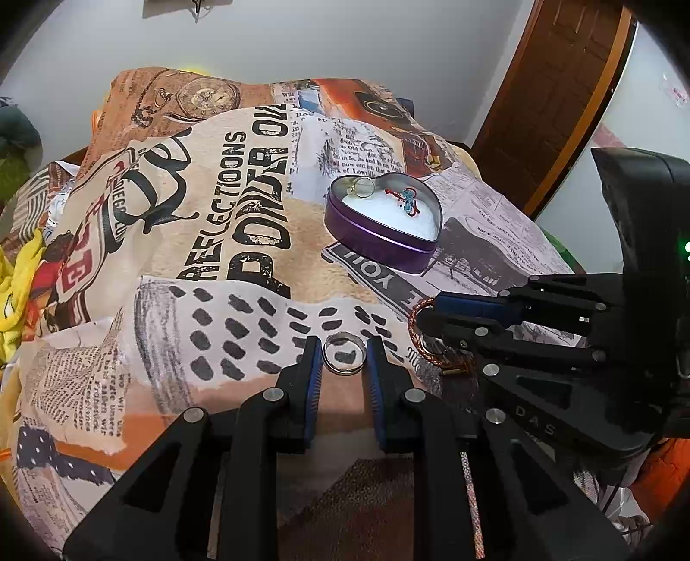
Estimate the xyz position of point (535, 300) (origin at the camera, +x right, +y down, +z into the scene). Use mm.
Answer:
(108, 12, 123)

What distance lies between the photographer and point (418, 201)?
238mm

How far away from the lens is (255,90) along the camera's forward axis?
1.701 feet

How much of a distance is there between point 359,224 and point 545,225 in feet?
4.159

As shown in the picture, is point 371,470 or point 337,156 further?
point 337,156

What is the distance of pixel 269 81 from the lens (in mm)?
1014

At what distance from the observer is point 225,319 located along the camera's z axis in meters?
0.115

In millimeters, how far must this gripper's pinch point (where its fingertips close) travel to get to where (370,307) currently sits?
48

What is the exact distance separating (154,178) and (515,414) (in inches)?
11.95

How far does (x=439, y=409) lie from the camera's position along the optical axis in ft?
0.230

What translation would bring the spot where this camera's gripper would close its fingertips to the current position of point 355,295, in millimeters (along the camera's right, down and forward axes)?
(6, -23, 43)

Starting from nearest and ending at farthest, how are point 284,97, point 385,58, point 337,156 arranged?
point 337,156, point 284,97, point 385,58

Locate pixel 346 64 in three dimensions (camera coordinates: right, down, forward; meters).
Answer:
(0.002, -1.139, 1.075)

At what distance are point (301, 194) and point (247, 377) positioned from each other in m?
0.170

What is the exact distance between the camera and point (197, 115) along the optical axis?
1.123 feet

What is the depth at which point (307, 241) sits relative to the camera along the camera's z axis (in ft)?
0.644

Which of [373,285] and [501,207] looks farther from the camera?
[501,207]

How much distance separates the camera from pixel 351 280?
186 millimetres

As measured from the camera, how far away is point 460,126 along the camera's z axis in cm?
177.5

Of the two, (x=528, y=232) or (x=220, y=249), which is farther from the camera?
(x=528, y=232)

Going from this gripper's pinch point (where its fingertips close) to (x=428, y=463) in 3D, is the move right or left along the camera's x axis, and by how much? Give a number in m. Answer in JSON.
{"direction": "right", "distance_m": 0.020}

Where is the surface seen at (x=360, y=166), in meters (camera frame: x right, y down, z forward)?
(0.016, -0.122, 0.274)

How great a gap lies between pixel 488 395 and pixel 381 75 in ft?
5.452

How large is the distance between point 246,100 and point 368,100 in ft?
1.051

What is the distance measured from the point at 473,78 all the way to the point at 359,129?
1.896m

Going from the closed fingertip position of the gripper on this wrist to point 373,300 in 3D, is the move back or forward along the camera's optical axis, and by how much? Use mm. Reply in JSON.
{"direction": "forward", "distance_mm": 49}

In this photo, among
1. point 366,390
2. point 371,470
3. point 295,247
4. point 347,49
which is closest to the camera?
point 371,470
